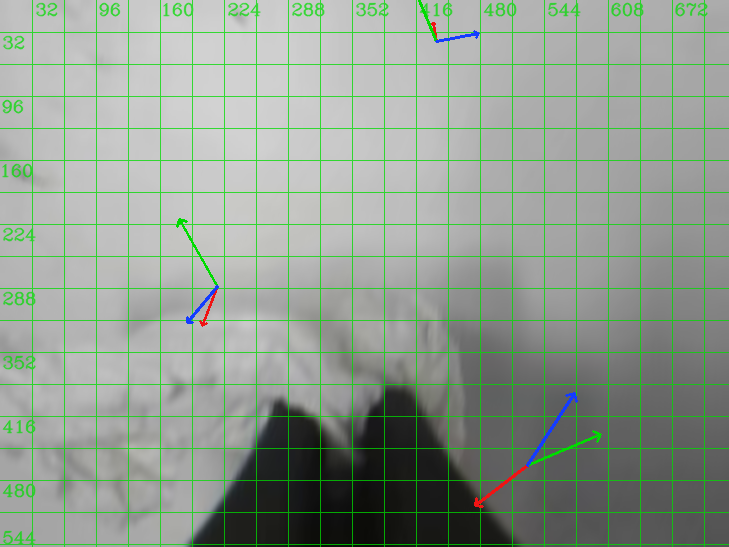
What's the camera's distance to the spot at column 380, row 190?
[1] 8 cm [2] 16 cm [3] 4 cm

2

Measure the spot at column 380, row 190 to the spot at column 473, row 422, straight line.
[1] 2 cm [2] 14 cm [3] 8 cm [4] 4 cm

4

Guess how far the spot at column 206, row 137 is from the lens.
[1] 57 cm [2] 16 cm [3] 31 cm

2

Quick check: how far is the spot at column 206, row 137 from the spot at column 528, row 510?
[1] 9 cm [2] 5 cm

1

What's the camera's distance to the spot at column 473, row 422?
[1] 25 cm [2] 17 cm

2

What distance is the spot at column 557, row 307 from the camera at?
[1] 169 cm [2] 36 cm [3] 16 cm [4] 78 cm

3

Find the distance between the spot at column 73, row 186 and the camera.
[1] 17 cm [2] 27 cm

1

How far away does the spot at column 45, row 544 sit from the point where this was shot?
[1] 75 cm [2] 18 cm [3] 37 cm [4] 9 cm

2

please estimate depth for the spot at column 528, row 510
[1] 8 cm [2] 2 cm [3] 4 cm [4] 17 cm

4

